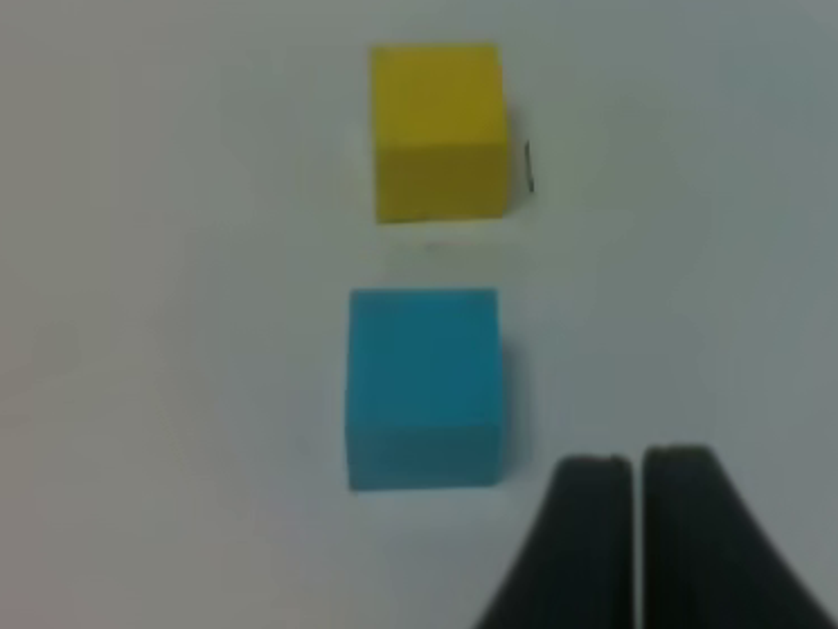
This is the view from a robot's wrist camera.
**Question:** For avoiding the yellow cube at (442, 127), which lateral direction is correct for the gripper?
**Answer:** Right.

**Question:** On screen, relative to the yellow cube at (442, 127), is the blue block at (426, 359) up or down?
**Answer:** Down.

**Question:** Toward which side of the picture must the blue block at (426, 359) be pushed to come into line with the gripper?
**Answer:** Right.

